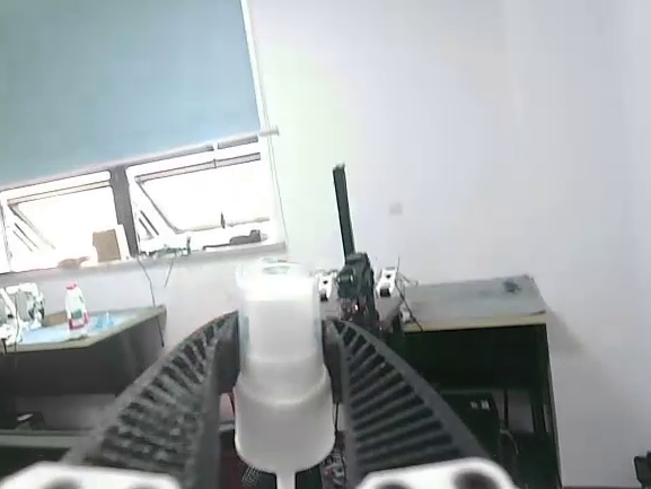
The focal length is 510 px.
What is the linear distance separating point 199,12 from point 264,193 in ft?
2.515

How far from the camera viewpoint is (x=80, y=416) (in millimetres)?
2338

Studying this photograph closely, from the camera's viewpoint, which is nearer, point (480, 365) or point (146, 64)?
point (480, 365)

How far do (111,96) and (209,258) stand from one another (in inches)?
32.99

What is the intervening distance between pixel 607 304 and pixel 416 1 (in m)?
1.157

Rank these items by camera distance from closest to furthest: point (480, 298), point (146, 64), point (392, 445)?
1. point (392, 445)
2. point (480, 298)
3. point (146, 64)

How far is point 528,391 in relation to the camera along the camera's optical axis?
1723 mm

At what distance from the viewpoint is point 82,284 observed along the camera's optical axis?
241.5cm

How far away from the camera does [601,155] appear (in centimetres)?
159.6

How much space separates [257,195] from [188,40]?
0.691 m

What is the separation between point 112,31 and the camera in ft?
7.079

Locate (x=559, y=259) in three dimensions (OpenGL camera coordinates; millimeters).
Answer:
(749, -46, -1675)

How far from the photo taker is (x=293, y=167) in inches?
77.55

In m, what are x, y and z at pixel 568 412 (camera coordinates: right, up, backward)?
(0.788, -0.547, -1.710)

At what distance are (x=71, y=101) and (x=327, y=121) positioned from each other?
124.4 cm

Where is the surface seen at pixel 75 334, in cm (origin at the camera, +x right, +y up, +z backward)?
(-96.6, -34.8, -194.7)

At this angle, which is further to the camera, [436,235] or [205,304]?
[205,304]

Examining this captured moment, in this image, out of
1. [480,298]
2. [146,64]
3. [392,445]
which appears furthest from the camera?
[146,64]

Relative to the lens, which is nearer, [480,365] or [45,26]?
[480,365]

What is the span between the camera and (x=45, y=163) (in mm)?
2374

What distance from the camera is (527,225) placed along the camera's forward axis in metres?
1.699

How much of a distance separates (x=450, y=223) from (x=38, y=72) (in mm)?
1981

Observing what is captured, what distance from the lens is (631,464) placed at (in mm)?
1657
